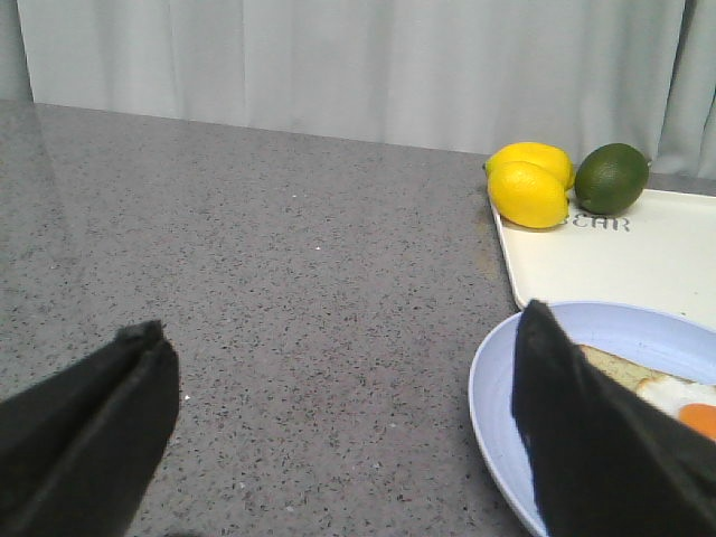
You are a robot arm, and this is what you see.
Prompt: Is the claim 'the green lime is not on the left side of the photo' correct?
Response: Yes

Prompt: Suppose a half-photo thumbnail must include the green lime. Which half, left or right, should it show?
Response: Right

